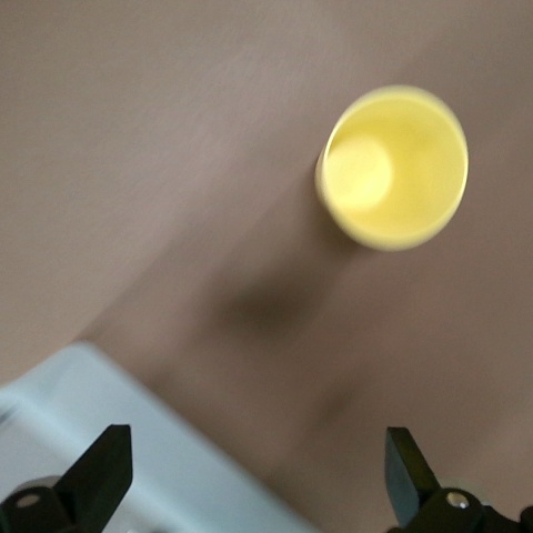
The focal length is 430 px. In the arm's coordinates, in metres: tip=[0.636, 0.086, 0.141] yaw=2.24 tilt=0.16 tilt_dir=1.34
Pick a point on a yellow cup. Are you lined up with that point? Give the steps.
Yellow cup: pixel (391, 167)
Where the gripper would land: (252, 315)
Error right in the picture ≈ 0.097 m
Error up in the picture ≈ 0.102 m
Picture right, in the arm's axes = (cos(yaw), sin(yaw)) = (cos(2.24), sin(2.24)) = (-0.620, 0.784)
Picture up, in the arm's axes = (-sin(yaw), cos(yaw)) = (-0.784, -0.620)
Move = error right × picture right + error up × picture up = 0.097 × (-0.620, 0.784) + 0.102 × (-0.784, -0.620) = (-0.140, 0.013) m
Goal = tip + move = (0.636, 0.086) + (-0.140, 0.013) = (0.496, 0.099) m
Distance to move = √((-0.140)² + 0.013²) = 0.141 m
Lined up (within 0.02 m)? 0.141 ≥ 0.02, so no
